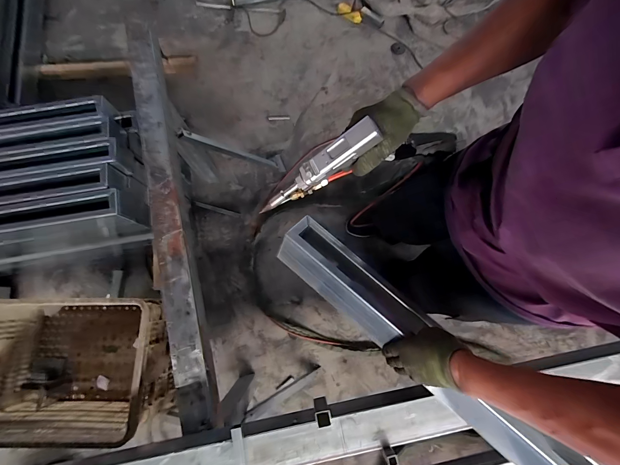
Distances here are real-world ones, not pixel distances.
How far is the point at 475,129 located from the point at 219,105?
1.475 m

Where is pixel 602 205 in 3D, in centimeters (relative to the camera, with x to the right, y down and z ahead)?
(24.3, -2.2, 23.7)

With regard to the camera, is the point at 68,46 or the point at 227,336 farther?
the point at 68,46

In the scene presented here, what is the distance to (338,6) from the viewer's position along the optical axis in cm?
179.7

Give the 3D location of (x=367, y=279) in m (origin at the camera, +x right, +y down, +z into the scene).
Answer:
(0.118, 0.098, 0.589)

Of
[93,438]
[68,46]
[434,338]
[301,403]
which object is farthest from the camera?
[68,46]

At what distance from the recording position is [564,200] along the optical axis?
268 millimetres

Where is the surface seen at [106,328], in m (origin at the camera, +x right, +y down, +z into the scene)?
(-0.700, 0.332, 0.978)

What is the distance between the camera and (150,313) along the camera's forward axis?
0.788m

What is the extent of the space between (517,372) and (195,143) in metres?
1.164

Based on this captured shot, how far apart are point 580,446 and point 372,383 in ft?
3.435

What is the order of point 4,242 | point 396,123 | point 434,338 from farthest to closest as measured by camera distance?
1. point 4,242
2. point 434,338
3. point 396,123

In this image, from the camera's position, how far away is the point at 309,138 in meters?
1.597

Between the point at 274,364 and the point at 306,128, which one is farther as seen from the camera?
the point at 306,128

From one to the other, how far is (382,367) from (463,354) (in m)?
0.941

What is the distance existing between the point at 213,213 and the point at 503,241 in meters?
1.332

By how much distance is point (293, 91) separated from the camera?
167.9cm

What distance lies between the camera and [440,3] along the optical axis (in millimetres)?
1769

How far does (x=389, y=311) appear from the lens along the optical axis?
56.4cm

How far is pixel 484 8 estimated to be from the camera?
171.4 cm

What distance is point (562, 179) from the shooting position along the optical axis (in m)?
0.263

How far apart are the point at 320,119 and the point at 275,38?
61.6 cm

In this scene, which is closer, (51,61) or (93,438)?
(93,438)
